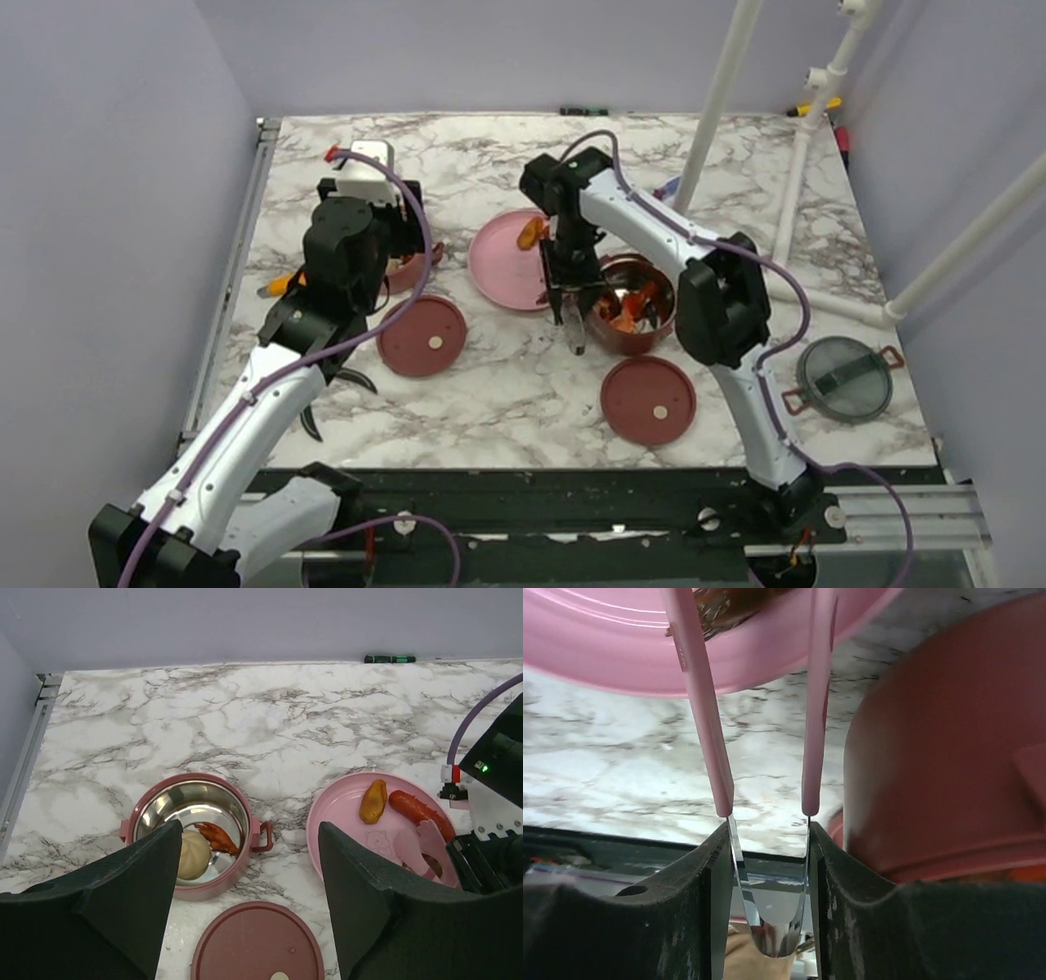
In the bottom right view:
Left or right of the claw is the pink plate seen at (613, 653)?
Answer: The pink plate seen at (613, 653)? left.
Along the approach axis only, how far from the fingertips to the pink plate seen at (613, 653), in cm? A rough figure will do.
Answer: 4cm along the approach axis.
